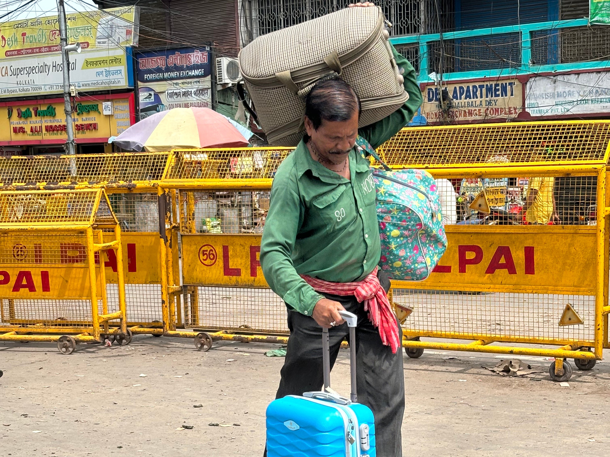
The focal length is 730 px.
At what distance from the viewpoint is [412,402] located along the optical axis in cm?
506

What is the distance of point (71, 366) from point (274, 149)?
2668 mm

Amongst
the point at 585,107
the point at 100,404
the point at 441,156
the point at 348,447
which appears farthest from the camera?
the point at 585,107

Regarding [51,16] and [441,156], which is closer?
[441,156]

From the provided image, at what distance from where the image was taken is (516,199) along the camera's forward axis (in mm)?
5770

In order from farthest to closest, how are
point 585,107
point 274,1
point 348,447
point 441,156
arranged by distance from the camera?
point 274,1 → point 585,107 → point 441,156 → point 348,447

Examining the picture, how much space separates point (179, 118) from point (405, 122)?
13682 mm

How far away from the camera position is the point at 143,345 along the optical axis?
715 cm

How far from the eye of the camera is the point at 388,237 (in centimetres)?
308

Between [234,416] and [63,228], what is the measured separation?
283 centimetres

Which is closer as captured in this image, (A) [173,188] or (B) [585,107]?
(A) [173,188]

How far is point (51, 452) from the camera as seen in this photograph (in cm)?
426

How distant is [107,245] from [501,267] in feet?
11.6

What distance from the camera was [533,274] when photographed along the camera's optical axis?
5.66 meters

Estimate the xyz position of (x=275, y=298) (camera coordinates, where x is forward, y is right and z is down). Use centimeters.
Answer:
(773, -31, 74)

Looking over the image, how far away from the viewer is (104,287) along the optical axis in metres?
6.85

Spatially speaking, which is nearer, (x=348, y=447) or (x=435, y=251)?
(x=348, y=447)

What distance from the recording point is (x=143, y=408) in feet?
16.6

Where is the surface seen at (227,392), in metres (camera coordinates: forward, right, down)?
(5.41, -0.58, 1.21)

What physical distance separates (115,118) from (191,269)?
1725 centimetres

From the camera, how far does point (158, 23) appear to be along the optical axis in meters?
23.0

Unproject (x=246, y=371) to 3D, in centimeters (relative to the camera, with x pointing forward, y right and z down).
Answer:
(603, -48, 118)

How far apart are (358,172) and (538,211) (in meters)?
3.14
